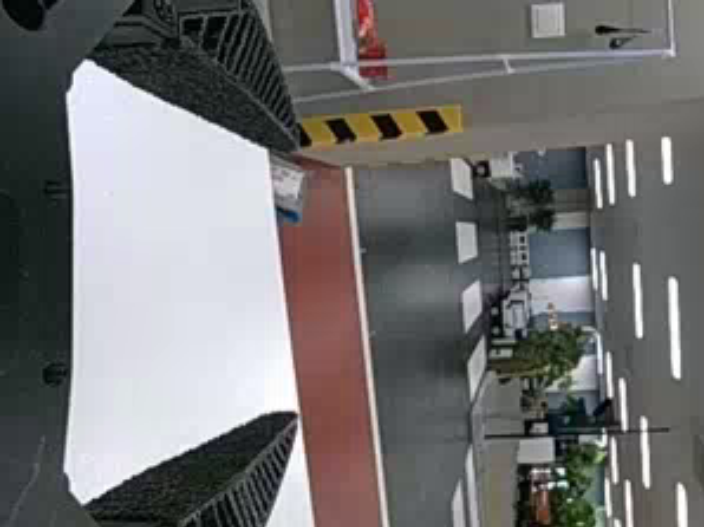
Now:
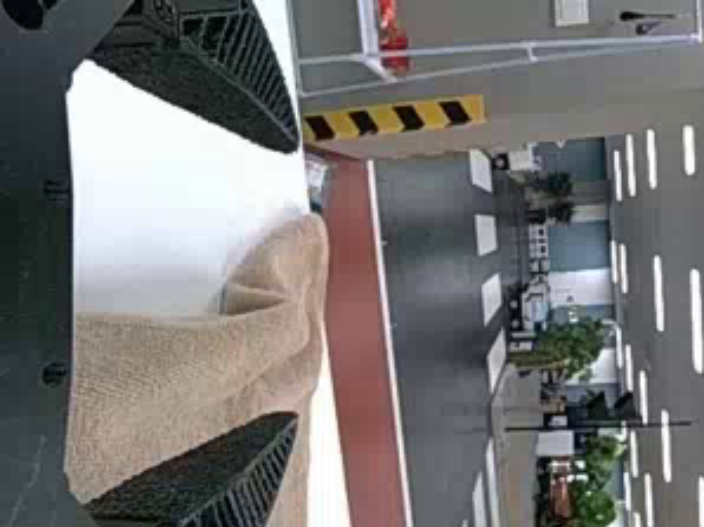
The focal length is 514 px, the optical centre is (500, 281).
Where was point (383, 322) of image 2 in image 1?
[361, 330]
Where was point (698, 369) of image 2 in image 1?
[676, 376]
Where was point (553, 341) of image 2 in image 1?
[534, 348]
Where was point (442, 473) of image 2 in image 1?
[421, 482]
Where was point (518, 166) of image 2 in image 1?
[499, 173]
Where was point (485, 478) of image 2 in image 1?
[465, 487]
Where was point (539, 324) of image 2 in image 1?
[520, 331]
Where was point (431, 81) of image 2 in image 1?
[411, 90]
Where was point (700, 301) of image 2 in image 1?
[678, 309]
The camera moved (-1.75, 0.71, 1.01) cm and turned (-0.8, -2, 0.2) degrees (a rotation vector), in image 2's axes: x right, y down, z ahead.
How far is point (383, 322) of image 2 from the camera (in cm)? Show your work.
Same point in image 1: (361, 330)
Lens distortion: small
With the camera's turn undone = (361, 330) rotated by (0.8, 2, -0.2) degrees = (380, 323)
Disparity in x = 380 - 383 = -3 px, too small to triangulate
Estimated depth ≈ 306.0 cm
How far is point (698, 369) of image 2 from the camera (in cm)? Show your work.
Same point in image 1: (676, 376)
Lens distortion: small
With the camera's turn undone = (676, 376) rotated by (0.8, 2, -0.2) degrees = (696, 369)
Disparity in x = 696 - 698 = -2 px, too small to triangulate
Estimated depth ≈ 641.5 cm
